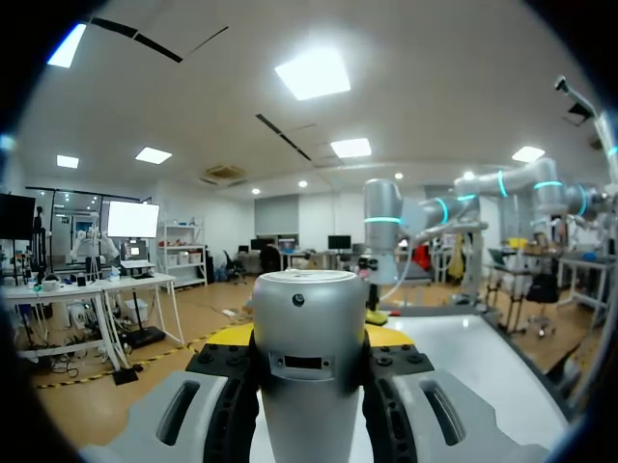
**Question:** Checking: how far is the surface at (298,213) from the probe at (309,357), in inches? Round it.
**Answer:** Around 212 inches, point to point.

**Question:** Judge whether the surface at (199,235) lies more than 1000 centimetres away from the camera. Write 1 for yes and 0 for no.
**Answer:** 0

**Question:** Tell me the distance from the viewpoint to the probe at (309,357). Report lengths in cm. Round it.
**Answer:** I'd estimate 7 centimetres.

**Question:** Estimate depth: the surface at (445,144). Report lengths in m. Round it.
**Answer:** The depth is 2.62 metres.

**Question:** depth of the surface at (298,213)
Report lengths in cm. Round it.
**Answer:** Roughly 540 centimetres.

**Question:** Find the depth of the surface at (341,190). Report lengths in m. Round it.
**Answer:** About 5.05 metres from the camera.

